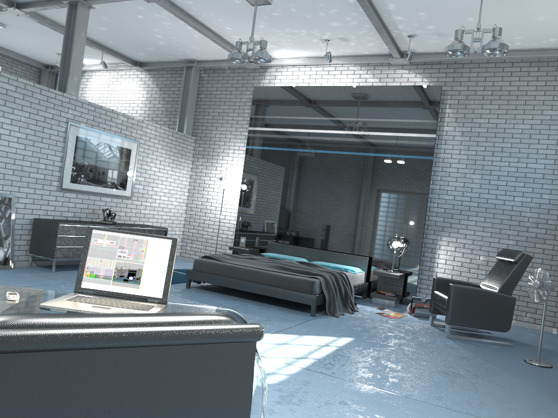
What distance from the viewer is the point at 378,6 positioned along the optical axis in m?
6.25

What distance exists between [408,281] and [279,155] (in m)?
3.13

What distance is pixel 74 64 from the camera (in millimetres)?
7084

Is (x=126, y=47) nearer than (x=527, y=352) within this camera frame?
No

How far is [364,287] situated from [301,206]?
5.98ft

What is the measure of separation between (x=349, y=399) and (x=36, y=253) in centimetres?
511

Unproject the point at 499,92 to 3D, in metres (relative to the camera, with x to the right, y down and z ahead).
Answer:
(3.34, -1.77, 7.33)

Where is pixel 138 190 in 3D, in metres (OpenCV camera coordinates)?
(-2.47, -0.33, 8.48)

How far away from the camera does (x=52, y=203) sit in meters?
6.96

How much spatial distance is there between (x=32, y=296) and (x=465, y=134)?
275 inches

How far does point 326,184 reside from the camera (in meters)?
8.30

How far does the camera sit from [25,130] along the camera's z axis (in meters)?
6.47

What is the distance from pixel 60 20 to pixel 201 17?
9.11 feet

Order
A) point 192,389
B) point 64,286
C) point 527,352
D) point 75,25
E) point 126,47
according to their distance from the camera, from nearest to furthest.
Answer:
point 192,389 < point 527,352 < point 64,286 < point 75,25 < point 126,47

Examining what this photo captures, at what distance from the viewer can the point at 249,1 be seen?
21.3 ft

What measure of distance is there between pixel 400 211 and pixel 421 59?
2.44 meters

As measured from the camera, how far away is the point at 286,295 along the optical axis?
19.4 ft

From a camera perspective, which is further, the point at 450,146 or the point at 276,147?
the point at 276,147

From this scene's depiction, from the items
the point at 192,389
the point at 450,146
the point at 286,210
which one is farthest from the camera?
the point at 286,210

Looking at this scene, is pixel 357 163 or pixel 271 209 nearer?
pixel 357 163

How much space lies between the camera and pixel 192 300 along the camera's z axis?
5.80m

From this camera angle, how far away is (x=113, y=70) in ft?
35.8

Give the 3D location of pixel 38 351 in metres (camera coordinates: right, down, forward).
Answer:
(-0.30, 0.18, 0.59)
